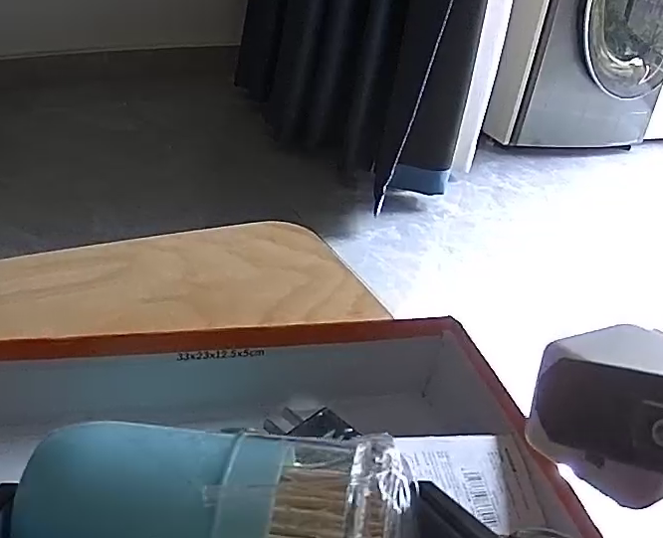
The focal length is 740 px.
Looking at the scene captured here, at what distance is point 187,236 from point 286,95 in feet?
3.314

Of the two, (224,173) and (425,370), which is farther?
(224,173)

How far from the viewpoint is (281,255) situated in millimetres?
441

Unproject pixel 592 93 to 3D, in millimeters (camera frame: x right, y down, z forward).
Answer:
(644, -429, 1705)

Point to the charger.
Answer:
(629, 355)

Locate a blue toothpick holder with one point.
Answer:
(142, 524)

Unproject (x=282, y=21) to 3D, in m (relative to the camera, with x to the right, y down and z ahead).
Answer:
(-0.090, -0.511, 1.473)

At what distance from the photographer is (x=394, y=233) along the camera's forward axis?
1272mm

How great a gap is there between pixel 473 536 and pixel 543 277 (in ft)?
3.942

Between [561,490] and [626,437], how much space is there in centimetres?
16.0

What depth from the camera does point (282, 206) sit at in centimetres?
126.7

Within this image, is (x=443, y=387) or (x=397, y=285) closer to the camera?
(x=443, y=387)

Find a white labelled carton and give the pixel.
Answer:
[461,474]

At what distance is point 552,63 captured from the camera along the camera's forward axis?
62.32 inches

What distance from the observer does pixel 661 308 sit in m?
1.278

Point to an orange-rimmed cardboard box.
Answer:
(222,375)

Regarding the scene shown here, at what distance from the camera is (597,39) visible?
158.6cm

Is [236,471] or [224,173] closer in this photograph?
[236,471]

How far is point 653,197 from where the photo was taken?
1.714 m

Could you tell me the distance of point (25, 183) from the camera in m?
1.166

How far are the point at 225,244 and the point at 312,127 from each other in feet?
3.247
